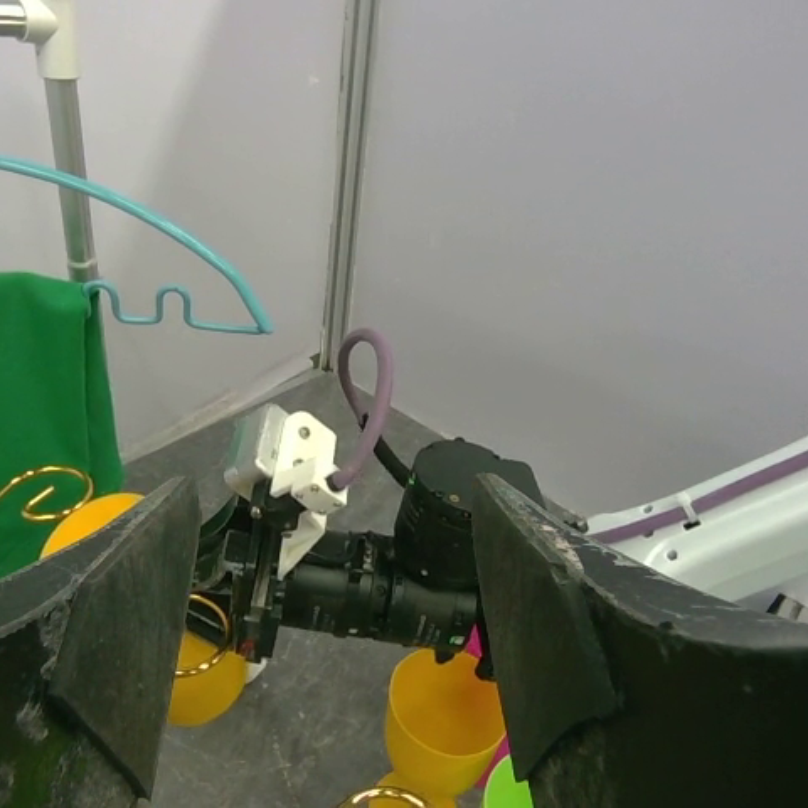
Suppose a robot drags the rack near (58, 46) a little to the left. Relative to the image, is that toward the centre or away from the centre?
=> away from the centre
I want a half-size crop that includes the part of the rack near (58, 46). Which half do I discard, left or right?
=> right
